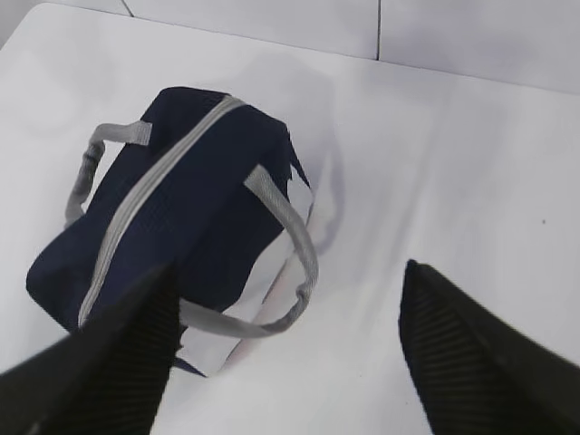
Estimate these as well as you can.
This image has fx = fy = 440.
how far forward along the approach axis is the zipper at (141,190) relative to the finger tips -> 17.3 cm
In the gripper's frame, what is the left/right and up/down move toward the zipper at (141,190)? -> Left by 9.3 cm; down by 4.2 cm
